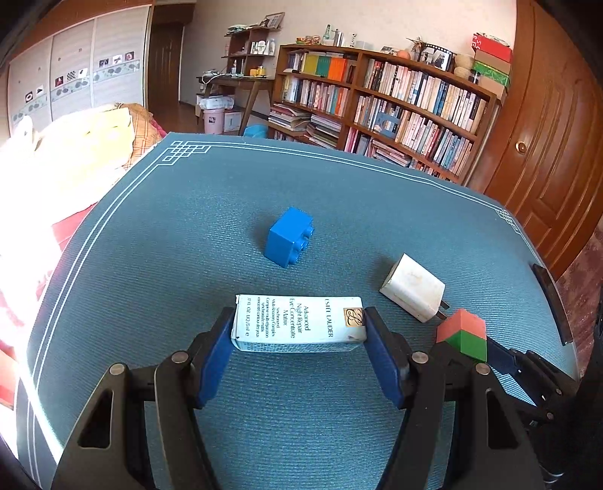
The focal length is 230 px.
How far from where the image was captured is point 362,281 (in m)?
0.183

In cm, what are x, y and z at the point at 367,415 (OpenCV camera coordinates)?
(4.3, 10.0, 11.2)

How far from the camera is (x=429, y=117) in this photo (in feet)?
3.032

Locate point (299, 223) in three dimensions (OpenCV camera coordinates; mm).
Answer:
(1, -20, 163)

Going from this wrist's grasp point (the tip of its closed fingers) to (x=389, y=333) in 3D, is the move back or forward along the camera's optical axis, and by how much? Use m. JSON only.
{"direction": "back", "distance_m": 0.041}

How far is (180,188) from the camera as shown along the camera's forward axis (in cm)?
22.9

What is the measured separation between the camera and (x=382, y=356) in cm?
8.2

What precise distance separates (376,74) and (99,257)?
1.535 meters

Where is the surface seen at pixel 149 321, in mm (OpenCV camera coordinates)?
(-101, 47, 128)

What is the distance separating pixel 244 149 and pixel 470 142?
1145mm

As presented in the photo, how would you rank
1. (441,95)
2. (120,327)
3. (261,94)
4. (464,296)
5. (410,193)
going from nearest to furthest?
(120,327), (464,296), (410,193), (441,95), (261,94)

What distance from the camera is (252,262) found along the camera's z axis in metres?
0.177

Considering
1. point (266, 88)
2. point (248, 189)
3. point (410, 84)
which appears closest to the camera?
point (248, 189)

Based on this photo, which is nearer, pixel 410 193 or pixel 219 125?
pixel 410 193

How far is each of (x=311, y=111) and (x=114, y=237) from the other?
168.0 cm

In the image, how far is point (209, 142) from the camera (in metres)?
0.322

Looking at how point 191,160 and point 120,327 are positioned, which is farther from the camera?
point 191,160

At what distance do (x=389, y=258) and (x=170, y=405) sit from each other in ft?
0.670

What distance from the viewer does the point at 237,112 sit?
2322 mm

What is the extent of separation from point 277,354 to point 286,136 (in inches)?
75.03

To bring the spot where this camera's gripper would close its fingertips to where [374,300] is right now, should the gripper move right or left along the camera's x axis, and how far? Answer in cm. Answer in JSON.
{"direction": "right", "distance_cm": 6.0}

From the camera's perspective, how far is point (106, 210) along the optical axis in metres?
0.187

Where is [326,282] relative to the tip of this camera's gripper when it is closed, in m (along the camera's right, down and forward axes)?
(0.022, -0.011, 0.045)

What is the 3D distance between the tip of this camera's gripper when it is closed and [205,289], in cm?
7.0

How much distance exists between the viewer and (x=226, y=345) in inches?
3.67

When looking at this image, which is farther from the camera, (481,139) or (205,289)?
(481,139)

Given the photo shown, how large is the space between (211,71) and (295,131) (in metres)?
1.450
